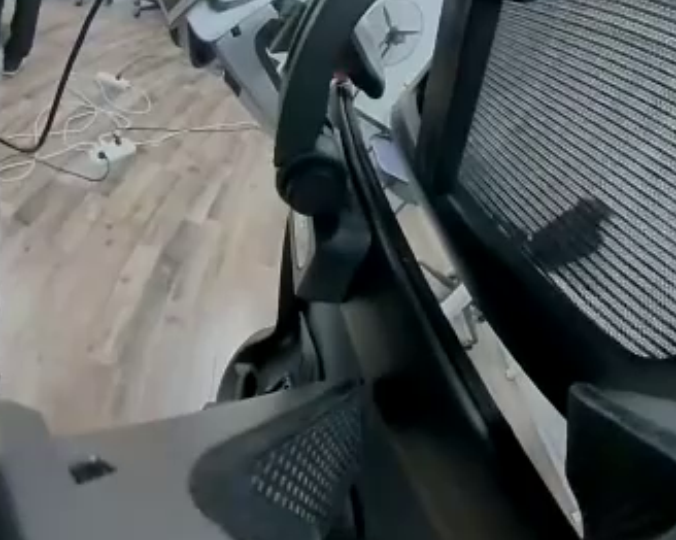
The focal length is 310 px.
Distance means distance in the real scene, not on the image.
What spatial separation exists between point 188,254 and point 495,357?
1.629m

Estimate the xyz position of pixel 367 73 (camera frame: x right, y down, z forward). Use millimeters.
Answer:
(14, -162, 236)

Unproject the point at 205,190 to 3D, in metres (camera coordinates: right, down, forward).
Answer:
(-0.619, -0.344, 1.472)

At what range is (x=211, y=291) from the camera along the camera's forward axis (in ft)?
3.875

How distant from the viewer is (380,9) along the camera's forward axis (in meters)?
2.535

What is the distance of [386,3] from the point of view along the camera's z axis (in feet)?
8.123

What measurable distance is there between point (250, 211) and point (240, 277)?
39.1 centimetres

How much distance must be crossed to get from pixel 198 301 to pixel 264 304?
0.777ft

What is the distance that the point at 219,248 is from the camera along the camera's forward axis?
131.8 centimetres

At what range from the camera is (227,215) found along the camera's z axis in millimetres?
1446

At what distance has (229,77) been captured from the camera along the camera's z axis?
0.195m

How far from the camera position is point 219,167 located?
1615 millimetres

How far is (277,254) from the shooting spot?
143.7 cm

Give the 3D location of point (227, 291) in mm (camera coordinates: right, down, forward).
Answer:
(-405, 80, 1214)

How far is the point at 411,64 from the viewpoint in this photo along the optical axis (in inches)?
115.79
